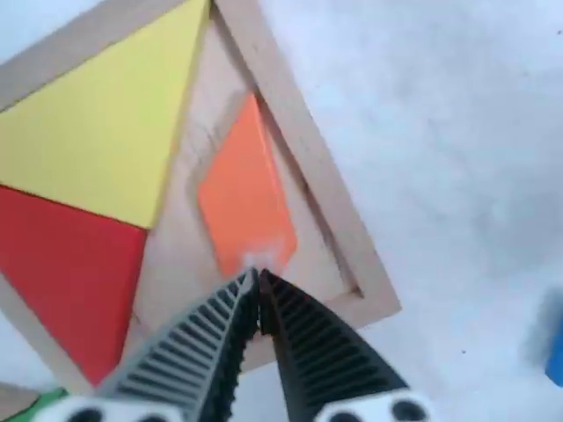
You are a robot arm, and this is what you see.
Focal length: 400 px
Prompt: I want to know how far point (324,170) is from the camera. [mm]
Response: The camera is 122 millimeters from point (324,170).

Prompt: Which is closer to the camera if you compare point (480,122) and point (156,291)?
Response: Point (480,122) is closer to the camera.

Prompt: What's the z-distance of point (537,265) from the camera, in mm?
Response: It's roughly 131 millimeters from the lens.

Prompt: At what distance from the camera does point (296,178) appear, in mm?
Response: 125 millimeters.

Prompt: Can you tell how far point (135,34) is from the camera, in mm?
Response: The camera is 111 millimeters from point (135,34).

